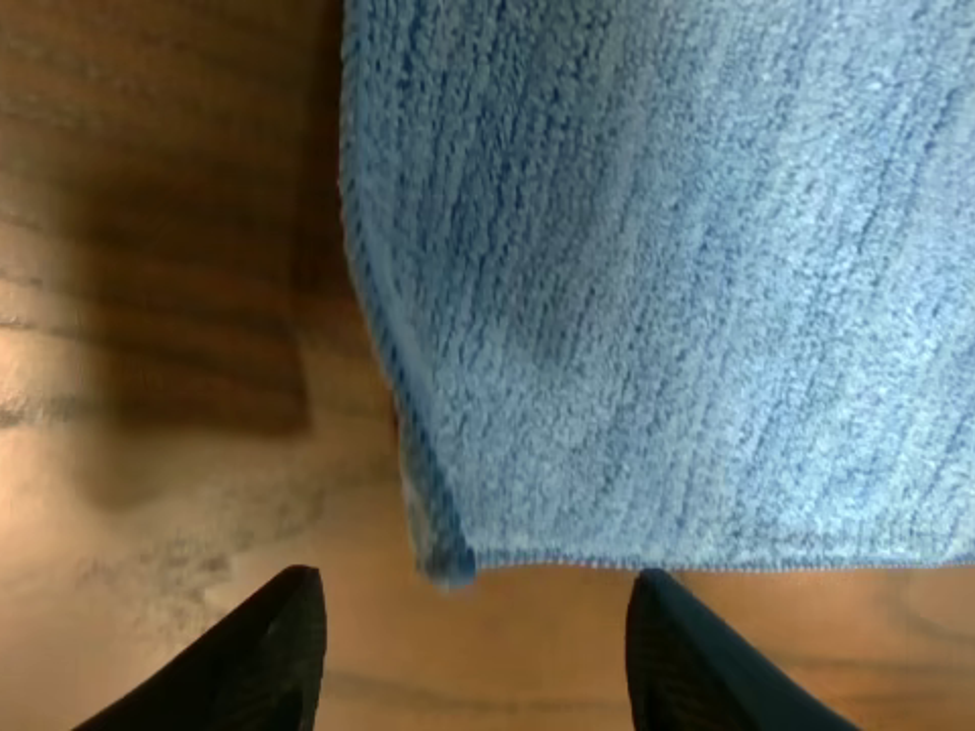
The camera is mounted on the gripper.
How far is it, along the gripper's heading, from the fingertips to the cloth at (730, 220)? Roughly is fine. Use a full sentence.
Along where the gripper points, the separation between its tips and the cloth at (730, 220) is 6 cm.

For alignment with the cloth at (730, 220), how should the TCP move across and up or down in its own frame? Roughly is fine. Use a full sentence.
The sideways and vertical offset from the gripper's axis to the cloth at (730, 220) is 5 cm to the right and 4 cm up.

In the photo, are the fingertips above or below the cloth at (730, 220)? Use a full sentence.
In the photo, the fingertips are below the cloth at (730, 220).

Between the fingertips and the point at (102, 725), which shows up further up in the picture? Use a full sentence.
The fingertips are further up in the picture.

